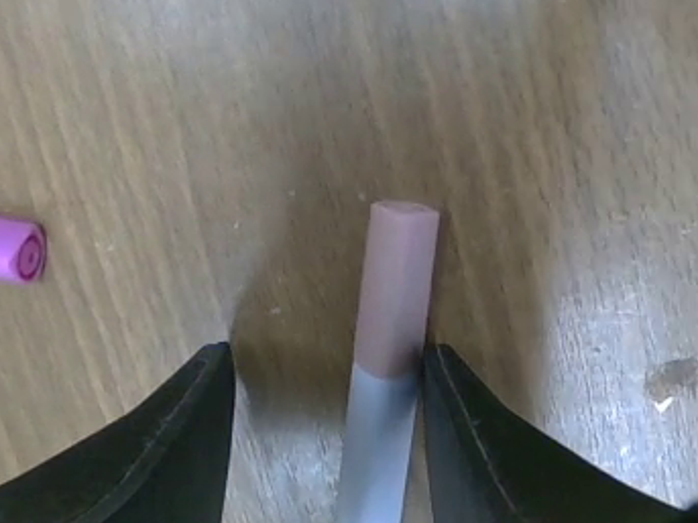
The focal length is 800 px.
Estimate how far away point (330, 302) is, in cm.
15.3
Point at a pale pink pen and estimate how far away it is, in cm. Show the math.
Location: (397, 261)
Edges: (341, 469), (406, 476)
Span in the image = sqrt((406 - 341)^2 + (476 - 469)^2) = 65 px
True span ≈ 1.3 cm
Depth = focal length * true span / span in the image = 800 * 1.3 / 65 = 16.0 cm
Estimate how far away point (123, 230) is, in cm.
15.6
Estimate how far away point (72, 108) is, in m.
0.152
